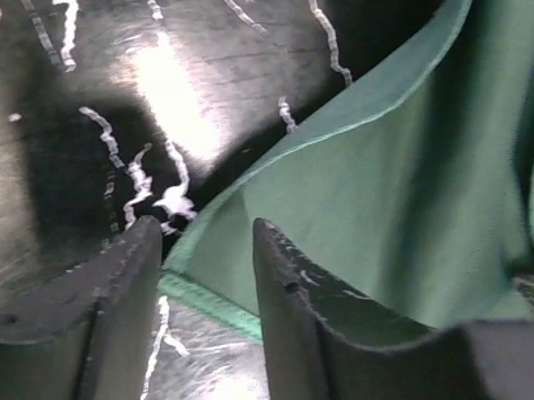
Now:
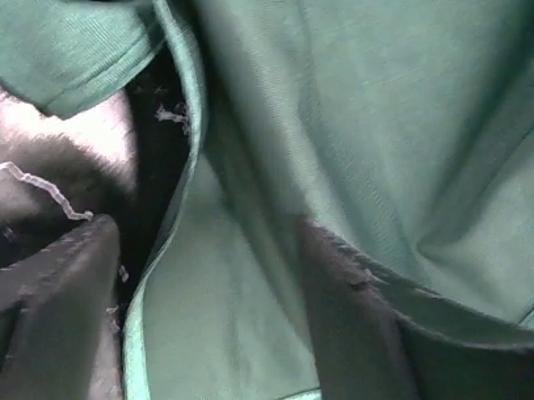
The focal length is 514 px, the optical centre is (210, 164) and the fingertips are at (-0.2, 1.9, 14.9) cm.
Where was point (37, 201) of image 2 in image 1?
[315, 38]
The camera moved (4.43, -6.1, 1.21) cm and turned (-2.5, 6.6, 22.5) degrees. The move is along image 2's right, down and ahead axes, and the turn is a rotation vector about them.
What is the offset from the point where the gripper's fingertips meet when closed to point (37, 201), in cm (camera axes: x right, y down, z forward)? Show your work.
Match in image 1: (315, 38)
Lens distortion: small
Corrected for the turn = (315, 38) rotated by (2.5, -6.6, -22.5) degrees = (197, -3)
Parallax in y = -3 - 201 = -204 px
Pixels from centre = -3 - 164 = -167 px
Depth = (focal length · move down - pixels from centre · move ahead) / parallax = (514 · (-6.1) - (-167) · 1.21) / (-204) = (-3135.4 - (-202.07)) / (-204) = -2933.33 / (-204) = 14.4 cm
Right of the camera = (x - centre x) · depth / focal length = (37 - 210) · 14.4 / 514 = -4.8 cm
Down from the camera = (y - centre y) · depth / focal length = (201 - 164) · 14.4 / 514 = 1.0 cm
Offset = (right, down, depth) - fingertips = (-4.8, 1.0, 14.4) - (-0.2, 1.9, 14.9) = (-4.6, -0.9, -0.5) cm
Between the fingers? maybe
